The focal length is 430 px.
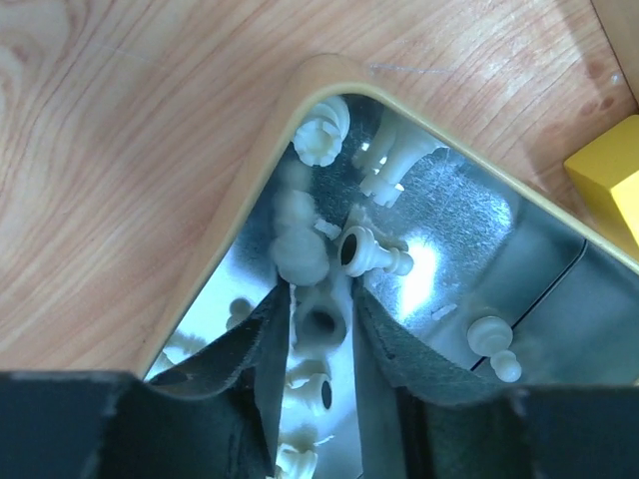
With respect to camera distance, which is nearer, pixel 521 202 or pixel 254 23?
pixel 254 23

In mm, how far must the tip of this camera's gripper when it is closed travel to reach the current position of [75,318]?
90

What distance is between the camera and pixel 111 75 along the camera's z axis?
0.12 m

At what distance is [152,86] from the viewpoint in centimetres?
12.1

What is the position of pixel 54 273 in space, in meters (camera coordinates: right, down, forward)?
(-0.091, 0.012, 0.148)

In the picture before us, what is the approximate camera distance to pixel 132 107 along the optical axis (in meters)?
0.12

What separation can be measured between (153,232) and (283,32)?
0.243ft

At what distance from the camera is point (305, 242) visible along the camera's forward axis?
13.3 centimetres

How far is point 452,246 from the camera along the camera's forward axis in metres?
0.15

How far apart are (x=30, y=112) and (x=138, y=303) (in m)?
0.07

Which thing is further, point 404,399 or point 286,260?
point 286,260

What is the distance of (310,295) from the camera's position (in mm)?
141

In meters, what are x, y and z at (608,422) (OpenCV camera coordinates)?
(0.022, 0.014, 0.032)

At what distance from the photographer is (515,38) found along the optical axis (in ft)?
0.39

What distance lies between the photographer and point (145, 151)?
0.424ft

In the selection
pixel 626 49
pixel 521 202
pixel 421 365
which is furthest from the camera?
pixel 521 202

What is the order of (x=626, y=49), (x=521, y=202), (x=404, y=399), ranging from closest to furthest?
(x=404, y=399) → (x=626, y=49) → (x=521, y=202)

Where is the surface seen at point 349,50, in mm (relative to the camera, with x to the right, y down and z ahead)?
(8, -52, 118)

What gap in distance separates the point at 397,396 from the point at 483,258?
98 millimetres

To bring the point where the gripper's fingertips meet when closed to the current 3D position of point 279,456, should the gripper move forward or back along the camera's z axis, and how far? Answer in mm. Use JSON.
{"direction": "forward", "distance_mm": 37}

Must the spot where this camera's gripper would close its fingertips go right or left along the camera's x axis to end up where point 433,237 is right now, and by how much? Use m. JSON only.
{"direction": "right", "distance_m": 0.038}

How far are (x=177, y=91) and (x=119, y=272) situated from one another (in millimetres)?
66

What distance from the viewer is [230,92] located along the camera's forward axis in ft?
0.40

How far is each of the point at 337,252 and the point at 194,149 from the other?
2.15 inches

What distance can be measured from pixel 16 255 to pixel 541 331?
182 mm

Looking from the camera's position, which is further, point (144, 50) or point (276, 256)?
point (276, 256)

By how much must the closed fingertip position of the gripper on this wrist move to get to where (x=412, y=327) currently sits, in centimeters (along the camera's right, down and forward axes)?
(3.4, 1.4, 1.2)
